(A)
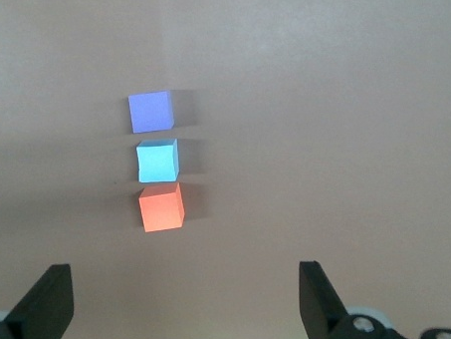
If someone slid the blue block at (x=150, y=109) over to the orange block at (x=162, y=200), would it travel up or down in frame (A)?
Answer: down
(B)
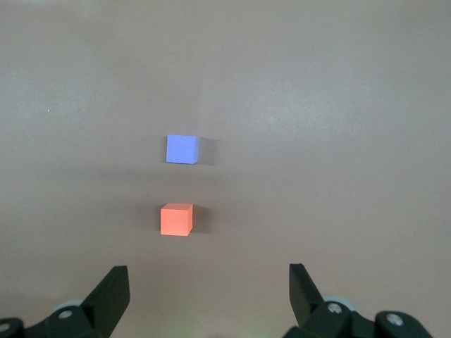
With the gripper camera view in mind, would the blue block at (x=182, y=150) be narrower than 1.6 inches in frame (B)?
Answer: no
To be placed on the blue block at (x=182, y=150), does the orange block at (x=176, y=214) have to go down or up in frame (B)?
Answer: up
